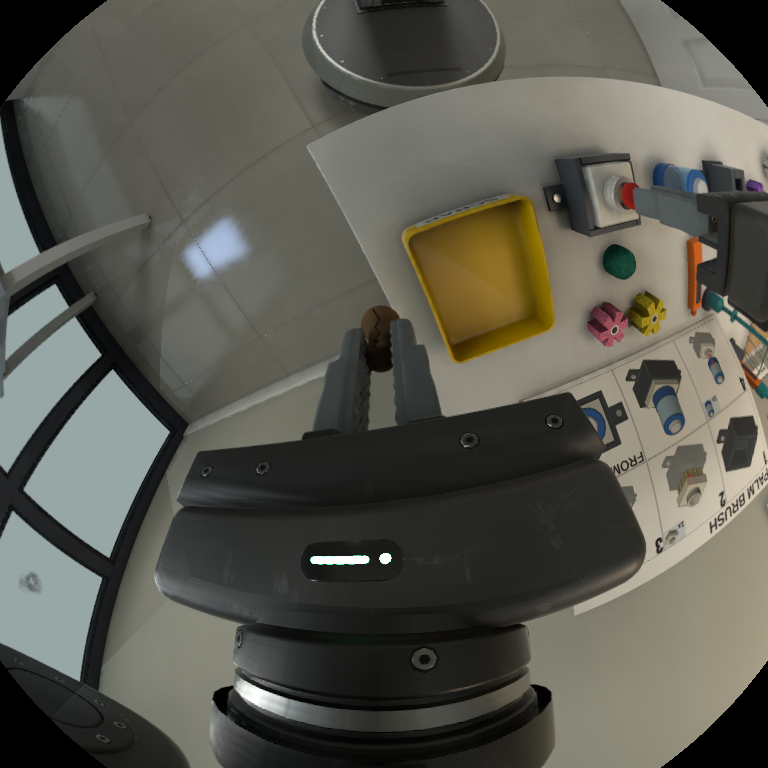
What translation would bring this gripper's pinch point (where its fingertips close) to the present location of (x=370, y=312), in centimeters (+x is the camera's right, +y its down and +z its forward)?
(-0.6, -1.7, 0.6)

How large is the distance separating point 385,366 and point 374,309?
39mm

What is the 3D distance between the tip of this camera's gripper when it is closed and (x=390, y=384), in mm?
748

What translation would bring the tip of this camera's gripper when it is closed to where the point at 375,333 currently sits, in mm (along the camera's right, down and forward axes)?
(-2, -2, -7)

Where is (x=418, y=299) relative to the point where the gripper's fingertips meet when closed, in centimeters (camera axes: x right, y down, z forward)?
(3.4, -5.6, 10.9)

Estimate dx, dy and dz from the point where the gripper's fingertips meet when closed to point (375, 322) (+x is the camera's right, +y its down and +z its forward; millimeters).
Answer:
(-3, -10, 4)

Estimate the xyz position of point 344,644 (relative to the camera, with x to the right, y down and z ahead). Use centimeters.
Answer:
(-0.5, 3.4, 2.6)

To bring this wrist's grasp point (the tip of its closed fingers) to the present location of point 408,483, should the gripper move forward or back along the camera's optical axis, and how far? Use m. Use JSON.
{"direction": "back", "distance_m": 0.096}

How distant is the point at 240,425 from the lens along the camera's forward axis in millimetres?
1155

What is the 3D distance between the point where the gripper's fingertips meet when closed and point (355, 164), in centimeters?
15.9

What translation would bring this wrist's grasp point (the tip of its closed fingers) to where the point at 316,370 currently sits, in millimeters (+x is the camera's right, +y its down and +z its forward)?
(-281, -33, 1020)

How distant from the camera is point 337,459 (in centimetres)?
6.4

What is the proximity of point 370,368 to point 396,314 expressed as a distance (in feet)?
0.13

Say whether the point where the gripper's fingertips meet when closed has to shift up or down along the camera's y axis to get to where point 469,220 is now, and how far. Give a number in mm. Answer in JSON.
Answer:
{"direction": "up", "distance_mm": 116}

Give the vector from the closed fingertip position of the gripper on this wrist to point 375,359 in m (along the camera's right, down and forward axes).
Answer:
(-0.002, 0.012, -0.016)

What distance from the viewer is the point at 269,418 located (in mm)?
1081

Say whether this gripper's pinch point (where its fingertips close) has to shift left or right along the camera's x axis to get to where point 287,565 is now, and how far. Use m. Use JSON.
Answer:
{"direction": "left", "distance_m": 0.016}

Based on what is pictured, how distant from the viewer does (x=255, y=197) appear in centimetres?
77.4

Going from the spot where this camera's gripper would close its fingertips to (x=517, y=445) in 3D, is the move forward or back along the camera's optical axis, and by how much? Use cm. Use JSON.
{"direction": "back", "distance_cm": 9.6}
